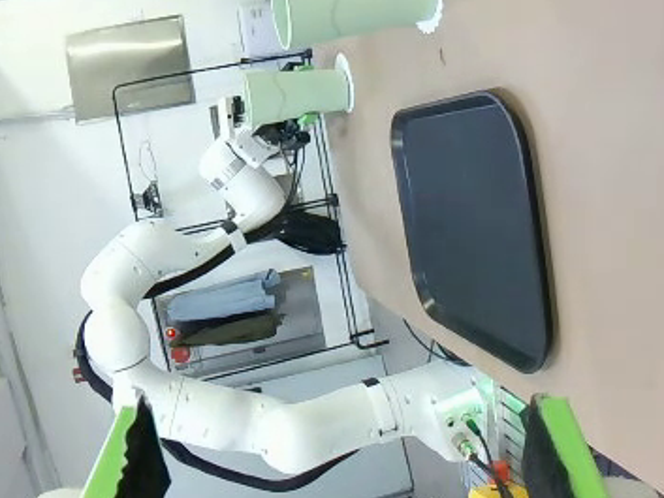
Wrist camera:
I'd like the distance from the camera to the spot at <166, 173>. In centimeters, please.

The range from the camera to the spot at <166, 173> is 429.8 centimeters.

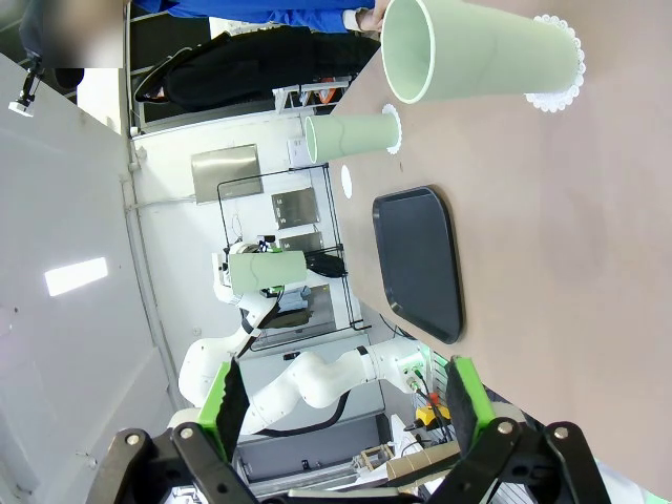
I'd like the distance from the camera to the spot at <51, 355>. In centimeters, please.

The range from the camera to the spot at <51, 355> is 195.6 centimeters.

